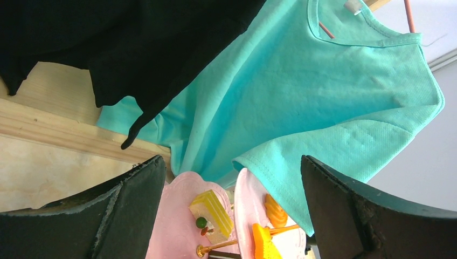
Prompt: Which horizontal way, in image terms, does the black garment at <145, 43> need to be moved to align with the gripper?
Response: Right.

Prompt: Given that the black garment at <145, 43> won't move, must the teal fabric at <299, 94> go left or right to reach it?
Response: Left.

Prompt: To be placed on the teal fabric at <299, 94>, does the black garment at <145, 43> have to go down or up in the frame?
Response: Down.

